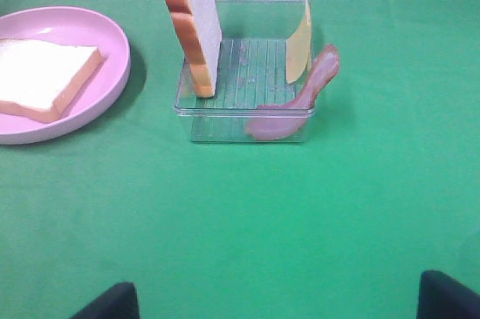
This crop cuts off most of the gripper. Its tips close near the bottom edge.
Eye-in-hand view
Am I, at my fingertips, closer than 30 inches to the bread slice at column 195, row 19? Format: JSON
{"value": true}
